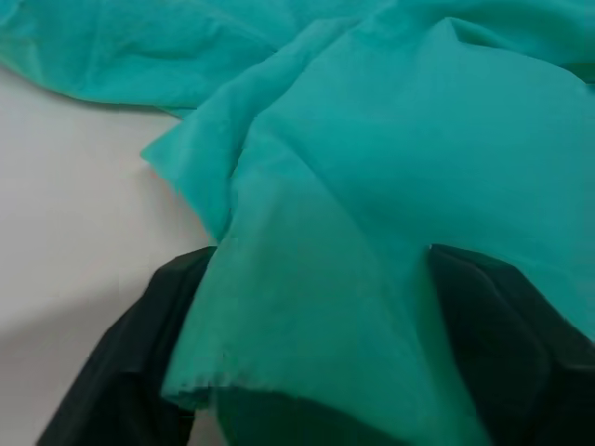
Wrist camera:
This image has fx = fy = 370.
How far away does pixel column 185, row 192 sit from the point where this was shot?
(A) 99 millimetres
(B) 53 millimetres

A

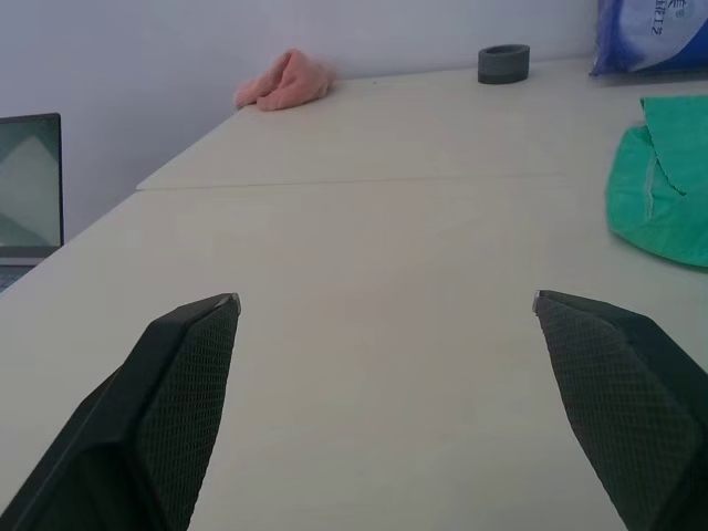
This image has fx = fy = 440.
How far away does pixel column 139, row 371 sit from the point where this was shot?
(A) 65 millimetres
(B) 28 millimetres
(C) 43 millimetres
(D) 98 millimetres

A

